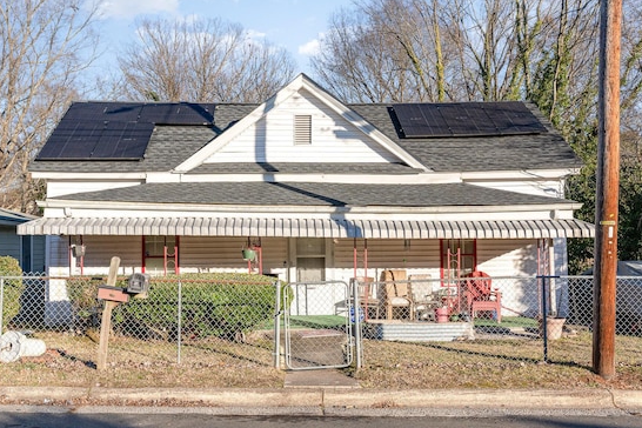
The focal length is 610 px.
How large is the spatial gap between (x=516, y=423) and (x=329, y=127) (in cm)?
1046

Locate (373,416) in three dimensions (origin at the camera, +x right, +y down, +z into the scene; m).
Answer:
(0.57, 2.21, 6.65)

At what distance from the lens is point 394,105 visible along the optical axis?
19.3 m

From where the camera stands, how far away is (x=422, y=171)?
15159mm

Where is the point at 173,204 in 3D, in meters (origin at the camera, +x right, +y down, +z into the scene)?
(-3.05, -0.21, 12.61)

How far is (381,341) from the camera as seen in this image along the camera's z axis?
10.6 meters

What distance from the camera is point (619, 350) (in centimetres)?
970

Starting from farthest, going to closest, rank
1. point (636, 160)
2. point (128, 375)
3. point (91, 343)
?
point (636, 160)
point (91, 343)
point (128, 375)

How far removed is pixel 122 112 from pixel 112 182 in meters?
4.03

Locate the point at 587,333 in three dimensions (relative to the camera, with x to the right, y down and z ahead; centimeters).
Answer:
(500, 225, 1160)

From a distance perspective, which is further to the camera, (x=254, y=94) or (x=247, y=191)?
(x=254, y=94)

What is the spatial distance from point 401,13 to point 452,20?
113 inches

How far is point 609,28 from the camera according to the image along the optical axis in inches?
309

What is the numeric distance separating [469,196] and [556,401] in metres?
6.97

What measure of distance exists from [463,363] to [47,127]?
2823 centimetres

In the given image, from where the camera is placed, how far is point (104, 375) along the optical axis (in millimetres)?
7780

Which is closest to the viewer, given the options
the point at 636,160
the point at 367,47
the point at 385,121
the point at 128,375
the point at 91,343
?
the point at 128,375

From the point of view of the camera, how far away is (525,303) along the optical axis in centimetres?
1420

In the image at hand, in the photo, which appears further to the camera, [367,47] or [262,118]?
[367,47]

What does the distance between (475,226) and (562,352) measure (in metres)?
3.69

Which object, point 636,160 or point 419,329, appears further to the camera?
point 636,160

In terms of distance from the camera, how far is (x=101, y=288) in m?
7.63

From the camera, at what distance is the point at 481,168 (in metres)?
15.3
